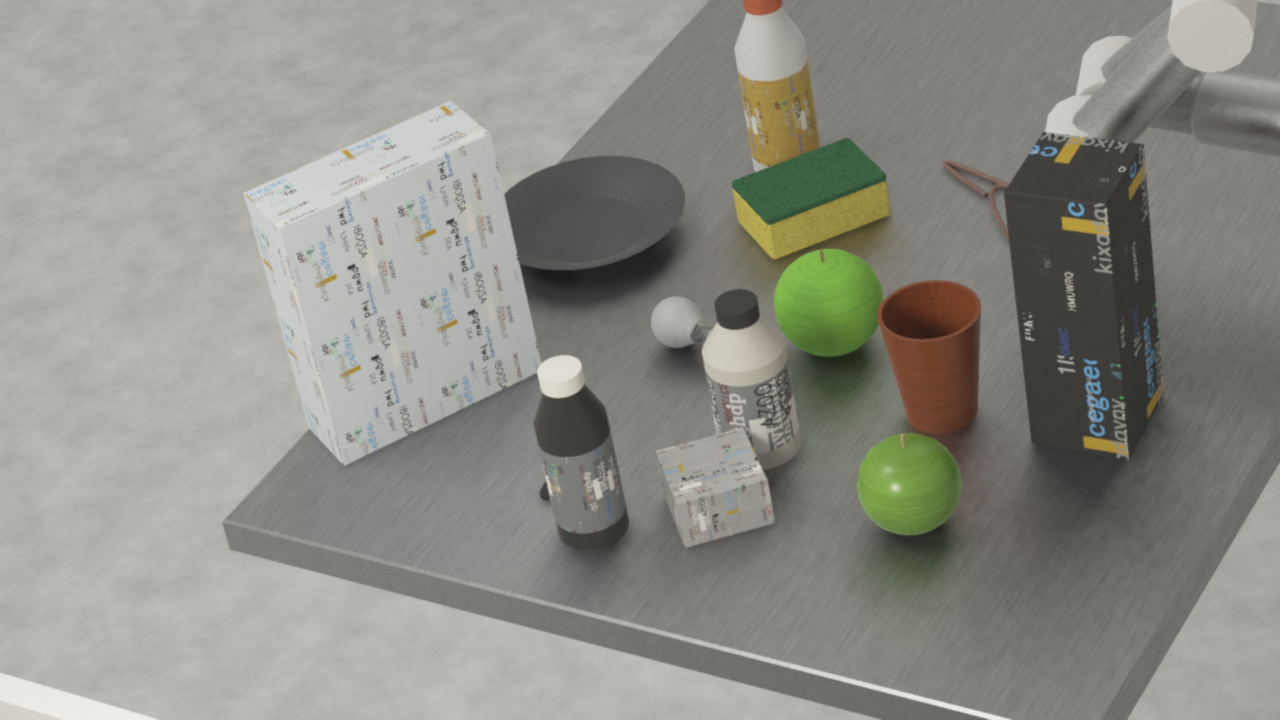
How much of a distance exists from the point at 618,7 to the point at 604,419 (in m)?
2.46

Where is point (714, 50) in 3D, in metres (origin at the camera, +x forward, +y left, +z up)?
(2.735, -0.063, 0.263)

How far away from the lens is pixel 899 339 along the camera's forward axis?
221.3cm

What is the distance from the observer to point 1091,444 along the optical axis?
2.21m

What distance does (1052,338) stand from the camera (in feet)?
7.13

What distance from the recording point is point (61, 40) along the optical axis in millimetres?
4763

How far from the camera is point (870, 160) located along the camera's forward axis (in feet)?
8.17

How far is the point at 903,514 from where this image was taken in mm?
2146

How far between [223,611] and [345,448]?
1.33m

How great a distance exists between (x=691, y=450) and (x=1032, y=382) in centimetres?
23.9

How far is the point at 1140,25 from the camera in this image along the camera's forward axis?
2658 mm

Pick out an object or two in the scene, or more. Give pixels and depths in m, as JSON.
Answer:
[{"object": "bulb", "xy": [679, 323], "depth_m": 2.373}]

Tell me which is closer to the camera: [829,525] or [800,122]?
[829,525]

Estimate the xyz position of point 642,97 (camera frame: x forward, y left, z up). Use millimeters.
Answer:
(2692, -2, 220)

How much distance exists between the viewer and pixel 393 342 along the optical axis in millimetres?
2318

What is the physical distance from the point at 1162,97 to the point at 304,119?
2396 mm

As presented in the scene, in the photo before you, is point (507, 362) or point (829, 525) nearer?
point (829, 525)
